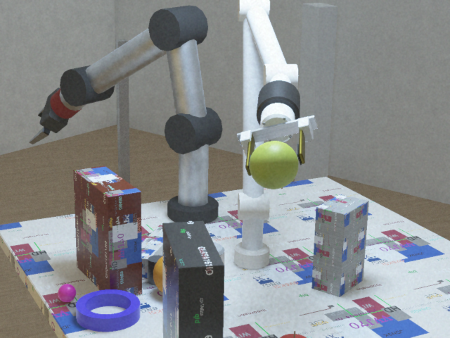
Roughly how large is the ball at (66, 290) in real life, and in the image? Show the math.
Actual size ~ 3.0 cm
Edges: (66, 284), (66, 301)
Size in the image = 301 - 284 = 17 px
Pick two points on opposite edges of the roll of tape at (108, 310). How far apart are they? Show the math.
Actual size ~ 10.5 cm
Edges: (76, 310), (140, 310)
Size in the image = 140 - 76 = 64 px
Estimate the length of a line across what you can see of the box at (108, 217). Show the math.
Actual size ~ 22.7 cm
Edges: (106, 167), (111, 288)
Size in the image = sqrt((111 - 106)**2 + (288 - 167)**2) = 121 px
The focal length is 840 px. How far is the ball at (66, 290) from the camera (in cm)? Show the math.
Distance from the camera = focal length * actual size / size in the image = 840 * 3.0 / 17 = 148.2 cm
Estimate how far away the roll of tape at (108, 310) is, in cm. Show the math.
Distance from the camera = focal length * actual size / size in the image = 840 * 10.5 / 64 = 137.8 cm
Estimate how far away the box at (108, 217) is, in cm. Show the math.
Distance from the camera = focal length * actual size / size in the image = 840 * 22.7 / 121 = 157.6 cm
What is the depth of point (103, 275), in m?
1.49
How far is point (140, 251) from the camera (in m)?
1.48
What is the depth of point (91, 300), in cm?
143.5
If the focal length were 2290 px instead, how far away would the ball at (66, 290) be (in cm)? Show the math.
Distance from the camera = focal length * actual size / size in the image = 2290 * 3.0 / 17 = 404.1 cm
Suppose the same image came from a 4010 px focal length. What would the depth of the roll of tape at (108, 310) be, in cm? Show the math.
Distance from the camera = focal length * actual size / size in the image = 4010 * 10.5 / 64 = 657.9 cm
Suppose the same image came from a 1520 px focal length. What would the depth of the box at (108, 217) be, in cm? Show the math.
Distance from the camera = focal length * actual size / size in the image = 1520 * 22.7 / 121 = 285.2 cm
